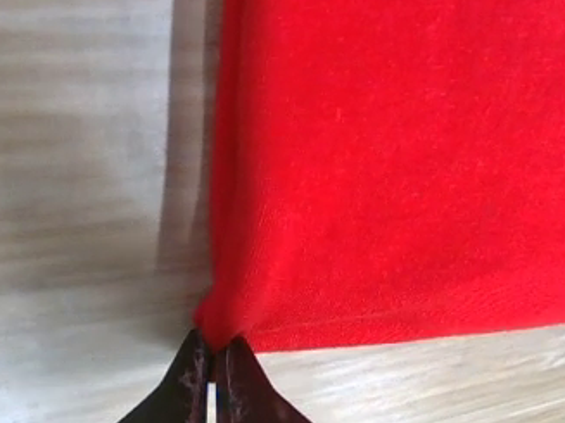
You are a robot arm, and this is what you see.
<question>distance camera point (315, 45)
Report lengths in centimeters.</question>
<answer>12.0 cm</answer>
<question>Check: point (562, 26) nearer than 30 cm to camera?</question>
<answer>yes</answer>
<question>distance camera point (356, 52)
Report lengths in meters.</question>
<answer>0.124 m</answer>
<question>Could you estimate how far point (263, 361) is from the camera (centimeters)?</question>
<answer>15.7 cm</answer>
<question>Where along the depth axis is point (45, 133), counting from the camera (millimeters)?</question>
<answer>110 mm</answer>
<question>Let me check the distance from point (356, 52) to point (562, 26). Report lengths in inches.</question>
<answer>1.8 in</answer>
